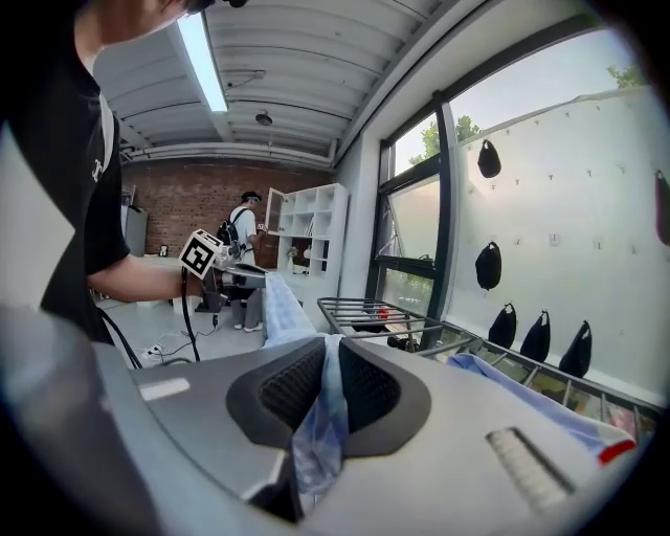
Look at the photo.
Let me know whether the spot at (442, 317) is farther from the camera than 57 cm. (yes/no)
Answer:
Yes.
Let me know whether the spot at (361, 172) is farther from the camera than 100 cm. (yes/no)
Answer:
Yes.
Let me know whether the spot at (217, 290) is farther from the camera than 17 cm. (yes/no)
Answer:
Yes.
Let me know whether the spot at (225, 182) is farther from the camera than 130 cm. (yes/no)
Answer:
Yes.
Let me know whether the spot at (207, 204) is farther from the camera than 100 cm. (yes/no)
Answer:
Yes.
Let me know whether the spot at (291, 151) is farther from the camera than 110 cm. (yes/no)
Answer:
Yes.
